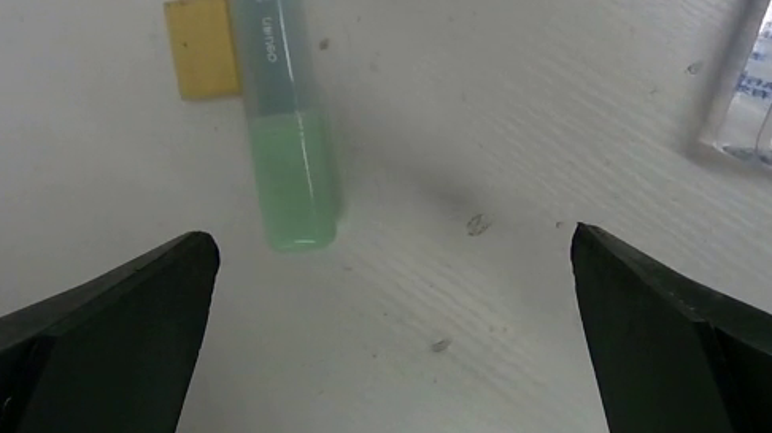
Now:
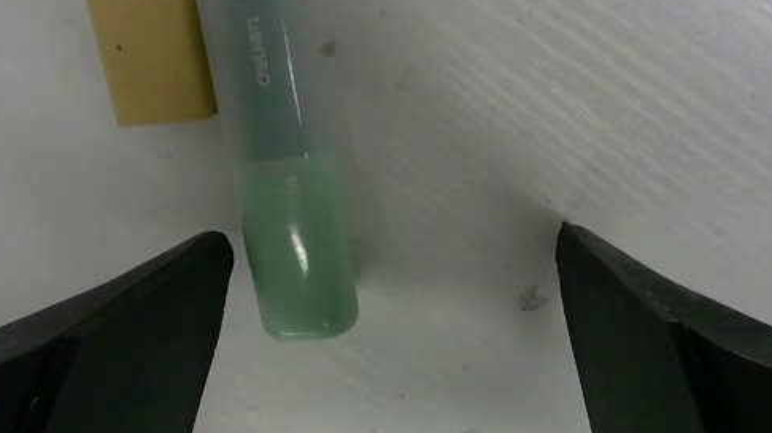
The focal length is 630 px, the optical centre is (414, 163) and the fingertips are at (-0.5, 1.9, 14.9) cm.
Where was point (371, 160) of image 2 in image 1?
[350, 120]
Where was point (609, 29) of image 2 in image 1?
[512, 19]
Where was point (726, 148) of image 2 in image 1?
[604, 100]
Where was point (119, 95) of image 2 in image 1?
[183, 77]
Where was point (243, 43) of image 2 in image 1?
[260, 34]
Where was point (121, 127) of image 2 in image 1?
[183, 101]
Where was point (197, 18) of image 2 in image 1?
[232, 22]
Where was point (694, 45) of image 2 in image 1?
[571, 27]
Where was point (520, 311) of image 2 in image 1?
[468, 236]
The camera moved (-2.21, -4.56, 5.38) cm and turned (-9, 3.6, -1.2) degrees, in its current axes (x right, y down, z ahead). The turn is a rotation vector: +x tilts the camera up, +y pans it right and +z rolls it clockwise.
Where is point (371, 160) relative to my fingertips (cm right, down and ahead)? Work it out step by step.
Same point in image 1: (350, 120)
Lens distortion: small
With the camera's turn undone = (350, 120) rotated by (9, -3.6, 1.2) degrees = (310, 16)
Shift in y = 16 − 160 = -144 px
Pixels from centre = 16 − 163 = -147 px
Depth = (focal length × move down − pixels from centre × move ahead) / shift = (630 × (-4.56) − (-147) × 5.38) / (-144) = (-2872.8 − (-790.86)) / (-144) = -2081.94 / (-144) = 14.5 cm
Right of the camera = (x − centre x) × depth / focal length = (371 − 414) × 14.5 / 630 = -1.0 cm
Down from the camera = (y − centre y) × depth / focal length = (160 − 163) × 14.5 / 630 = -0.1 cm
Offset = (right, down, depth) − fingertips = (-1.0, -0.1, 14.5) − (-0.5, 1.9, 14.9) = (-0.5, -2.0, -0.4) cm
Between the fingers? maybe
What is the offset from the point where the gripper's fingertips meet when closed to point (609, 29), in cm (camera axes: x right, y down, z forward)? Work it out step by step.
Same point in image 1: (512, 19)
Lens distortion: small
With the camera's turn undone = (512, 19) rotated by (9, -3.6, 1.2) degrees = (480, -86)
Shift in x = 480 − 609 = -129 px
Pixels from centre = 480 − 414 = 66 px
Depth = (focal length × move right − pixels from centre × move ahead) / shift = (630 × (-2.21) − 66 × 5.38) / (-129) = (-1392.3 − 355.08) / (-129) = -1747.38 / (-129) = 13.5 cm
Right of the camera = (x − centre x) × depth / focal length = (609 − 414) × 13.5 / 630 = 4.2 cm
Down from the camera = (y − centre y) × depth / focal length = (29 − 163) × 13.5 / 630 = -2.9 cm
Offset = (right, down, depth) − fingertips = (4.2, -2.9, 13.5) − (-0.5, 1.9, 14.9) = (4.7, -4.8, -1.4) cm
Between the fingers? no
